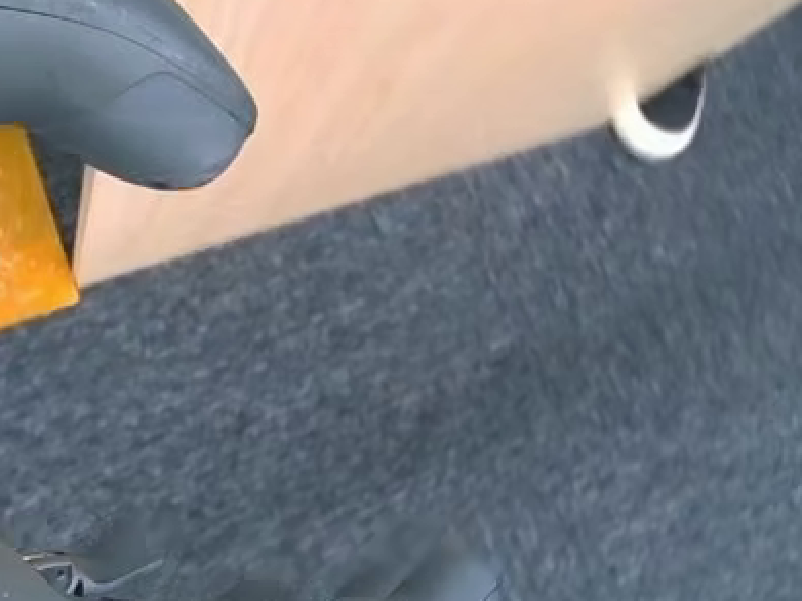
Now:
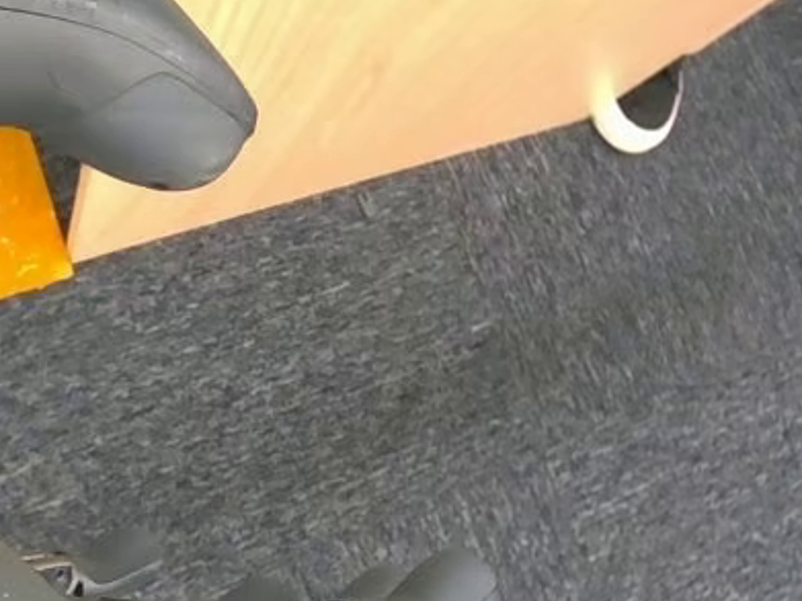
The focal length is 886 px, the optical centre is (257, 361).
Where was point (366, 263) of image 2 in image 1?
[381, 280]
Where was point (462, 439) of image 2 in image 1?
[484, 460]
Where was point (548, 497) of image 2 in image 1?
[575, 518]
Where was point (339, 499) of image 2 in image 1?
[357, 525]
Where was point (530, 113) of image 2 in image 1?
[548, 120]
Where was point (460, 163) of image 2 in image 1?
[476, 174]
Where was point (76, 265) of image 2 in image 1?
[82, 290]
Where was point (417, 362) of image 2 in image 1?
[436, 381]
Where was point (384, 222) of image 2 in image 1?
[399, 237]
